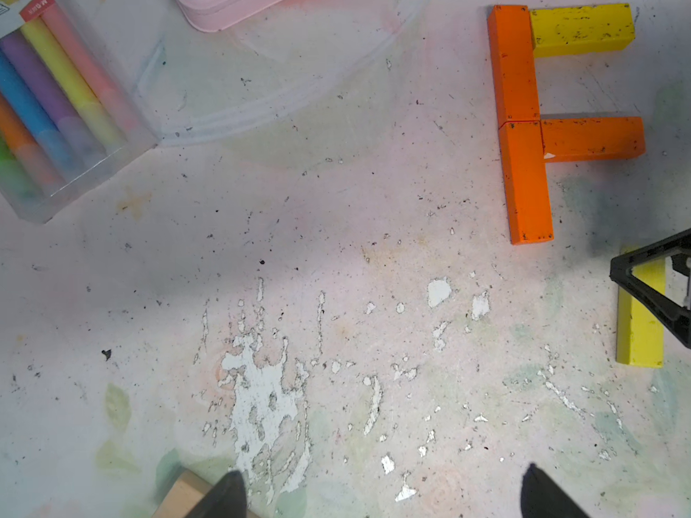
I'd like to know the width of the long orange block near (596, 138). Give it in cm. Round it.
approximately 3 cm

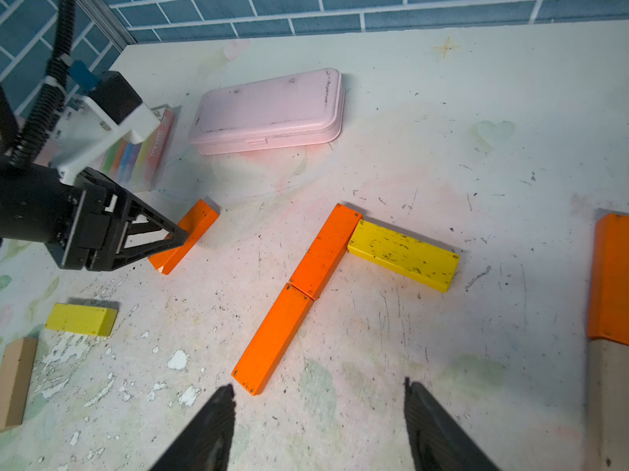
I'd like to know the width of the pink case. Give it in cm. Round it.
approximately 9 cm

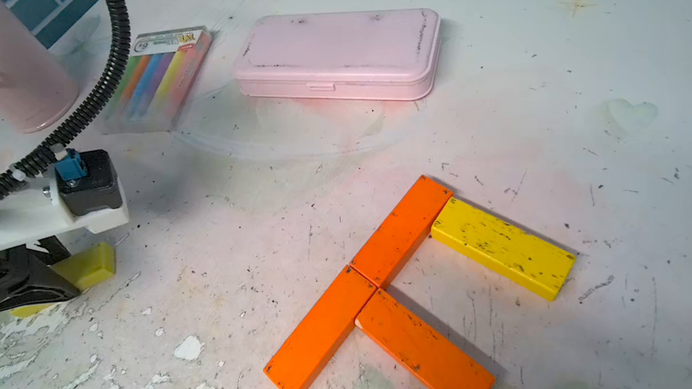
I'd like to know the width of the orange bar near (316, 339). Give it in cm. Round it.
approximately 3 cm

